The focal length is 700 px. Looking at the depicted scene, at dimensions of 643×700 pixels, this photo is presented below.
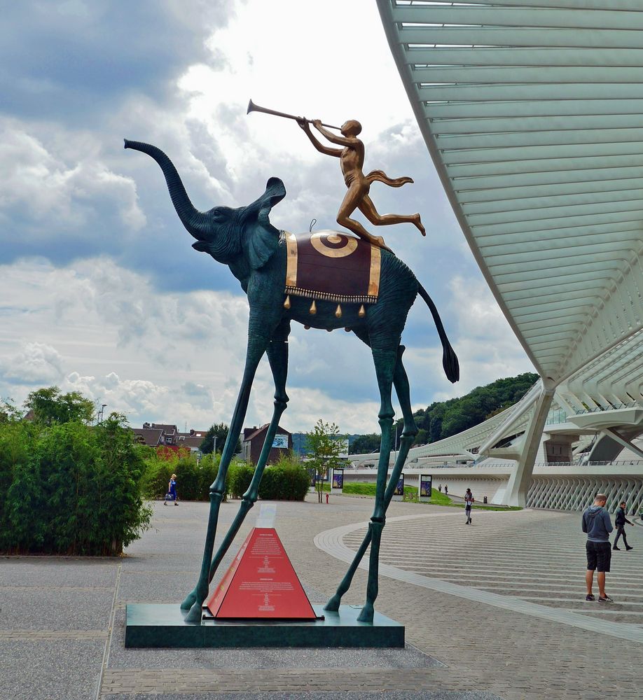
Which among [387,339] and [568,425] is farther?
[568,425]

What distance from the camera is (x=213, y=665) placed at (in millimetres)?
5113

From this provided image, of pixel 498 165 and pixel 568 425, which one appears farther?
pixel 568 425

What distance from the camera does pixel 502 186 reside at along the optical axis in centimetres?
1516

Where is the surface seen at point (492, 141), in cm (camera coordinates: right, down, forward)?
(329, -401, 1340)

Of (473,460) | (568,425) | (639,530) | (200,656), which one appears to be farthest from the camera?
(473,460)

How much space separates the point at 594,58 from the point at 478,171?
13.0ft

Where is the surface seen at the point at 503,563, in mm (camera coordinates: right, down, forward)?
(3785, 4424, 14477)

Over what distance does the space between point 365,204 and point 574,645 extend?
477cm

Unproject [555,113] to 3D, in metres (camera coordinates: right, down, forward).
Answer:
(4.13, -4.18, 12.35)

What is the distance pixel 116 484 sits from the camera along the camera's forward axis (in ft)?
40.3

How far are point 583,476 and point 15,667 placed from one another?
4285 cm

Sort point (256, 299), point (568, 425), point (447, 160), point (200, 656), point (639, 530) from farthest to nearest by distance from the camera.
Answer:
point (568, 425), point (639, 530), point (447, 160), point (256, 299), point (200, 656)

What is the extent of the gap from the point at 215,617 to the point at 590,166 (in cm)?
1244

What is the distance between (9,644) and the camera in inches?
214

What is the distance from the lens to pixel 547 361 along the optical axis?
105 ft

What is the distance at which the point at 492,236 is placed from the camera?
57.8 ft

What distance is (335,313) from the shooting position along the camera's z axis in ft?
22.1

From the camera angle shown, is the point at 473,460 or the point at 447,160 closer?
the point at 447,160

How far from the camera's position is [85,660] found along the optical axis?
16.5 ft

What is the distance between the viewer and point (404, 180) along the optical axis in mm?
7363

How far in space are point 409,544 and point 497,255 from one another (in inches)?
311

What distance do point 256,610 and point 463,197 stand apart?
11826mm
